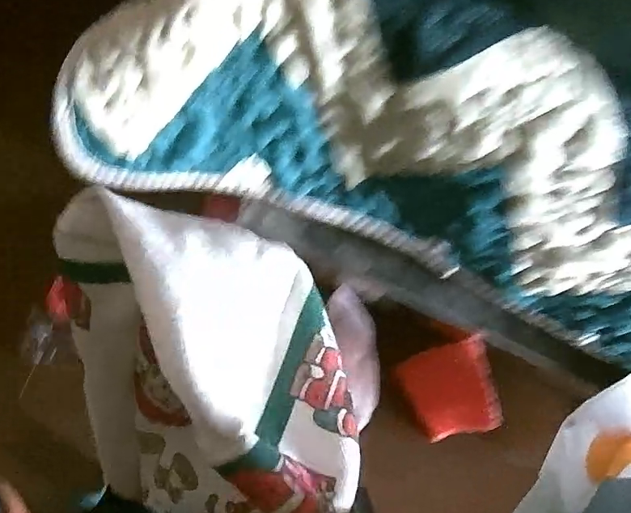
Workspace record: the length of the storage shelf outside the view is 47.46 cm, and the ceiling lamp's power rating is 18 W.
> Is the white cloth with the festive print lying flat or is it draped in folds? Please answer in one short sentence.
The cloth is draped in folds.
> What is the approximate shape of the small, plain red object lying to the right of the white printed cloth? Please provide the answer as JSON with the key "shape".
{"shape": "square"}
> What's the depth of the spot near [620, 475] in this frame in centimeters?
Looks like 15.8 cm.
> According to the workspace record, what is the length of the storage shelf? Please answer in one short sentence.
The storage shelf is 47.46 cm long.
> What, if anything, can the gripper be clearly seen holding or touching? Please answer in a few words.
Nothing clearly visible.
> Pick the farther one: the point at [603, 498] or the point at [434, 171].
The point at [434, 171] is farther.
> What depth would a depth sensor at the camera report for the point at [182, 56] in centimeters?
Maybe 29.2 cm.
